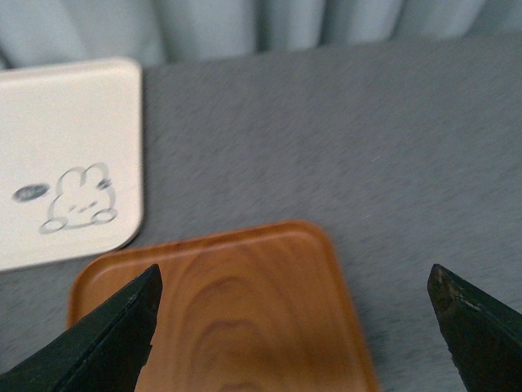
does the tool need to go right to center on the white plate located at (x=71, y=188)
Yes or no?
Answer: no
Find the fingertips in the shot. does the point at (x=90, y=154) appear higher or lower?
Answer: higher
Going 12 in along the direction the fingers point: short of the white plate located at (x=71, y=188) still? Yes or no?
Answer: no
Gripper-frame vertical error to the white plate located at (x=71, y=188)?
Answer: down by 3.3 in
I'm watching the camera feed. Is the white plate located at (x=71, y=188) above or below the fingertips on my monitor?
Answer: above
